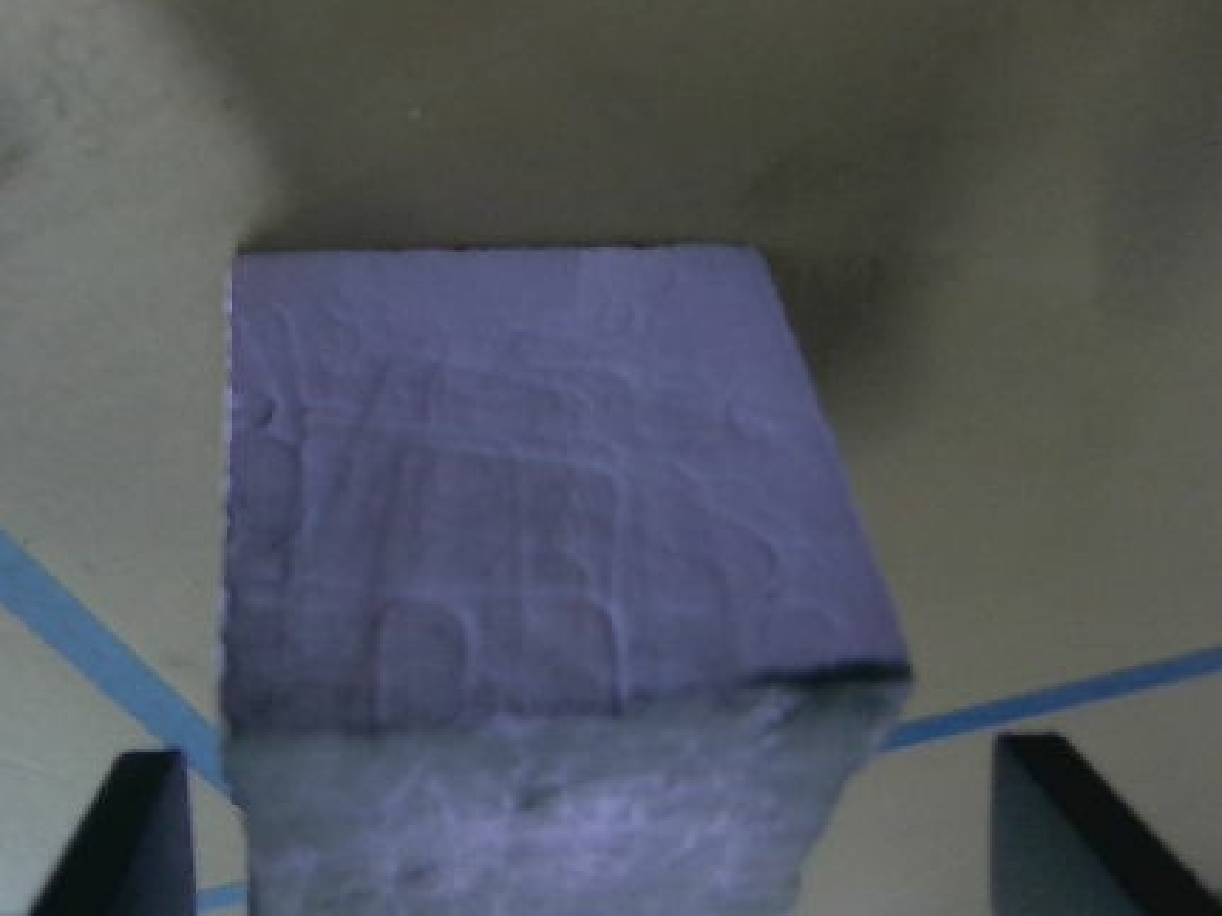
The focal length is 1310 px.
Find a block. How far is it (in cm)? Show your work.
Position in the image: (568, 665)
Endpoints: (226, 608), (886, 596)
Apparent span = √((886 - 226)² + (608 - 596)²) = 660 px
Physical span ≈ 6.0 cm
Distance = focal length · physical span / apparent span = 1310 · 6.0 / 660 = 11.9 cm
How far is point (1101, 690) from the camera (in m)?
0.249
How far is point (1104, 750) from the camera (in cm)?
26.9
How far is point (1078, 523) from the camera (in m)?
0.207
